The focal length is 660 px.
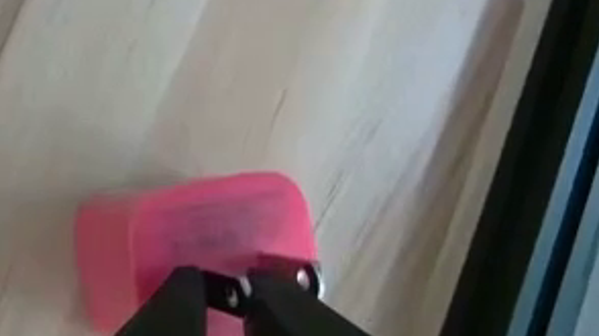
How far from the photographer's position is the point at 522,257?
181mm

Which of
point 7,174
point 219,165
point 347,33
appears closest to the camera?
point 7,174

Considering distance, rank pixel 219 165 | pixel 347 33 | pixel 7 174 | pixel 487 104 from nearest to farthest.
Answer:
pixel 7 174 → pixel 219 165 → pixel 347 33 → pixel 487 104

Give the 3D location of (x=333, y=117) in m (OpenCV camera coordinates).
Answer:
(0.008, -0.013, 0.171)

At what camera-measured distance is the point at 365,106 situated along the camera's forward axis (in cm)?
17.7

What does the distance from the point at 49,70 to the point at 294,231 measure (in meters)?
0.062

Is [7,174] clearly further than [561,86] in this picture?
No

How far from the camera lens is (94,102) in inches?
5.43

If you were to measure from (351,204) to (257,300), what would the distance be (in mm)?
82

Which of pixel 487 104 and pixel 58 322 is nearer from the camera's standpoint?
pixel 58 322

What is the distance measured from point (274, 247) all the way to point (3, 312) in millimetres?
58

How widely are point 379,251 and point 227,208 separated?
74mm

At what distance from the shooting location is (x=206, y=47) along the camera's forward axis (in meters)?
0.153

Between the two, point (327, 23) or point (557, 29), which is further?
point (557, 29)

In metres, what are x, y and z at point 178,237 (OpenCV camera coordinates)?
(-0.020, 0.011, 0.108)

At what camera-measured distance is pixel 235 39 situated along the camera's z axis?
0.515ft

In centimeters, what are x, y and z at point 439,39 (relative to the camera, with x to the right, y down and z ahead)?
(3.7, -3.5, 19.1)

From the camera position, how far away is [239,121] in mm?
156

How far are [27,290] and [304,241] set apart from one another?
58mm

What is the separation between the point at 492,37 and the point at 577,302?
0.075 metres

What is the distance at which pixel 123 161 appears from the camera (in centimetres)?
14.1

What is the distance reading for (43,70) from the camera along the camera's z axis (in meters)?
0.132

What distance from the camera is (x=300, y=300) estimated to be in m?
0.092
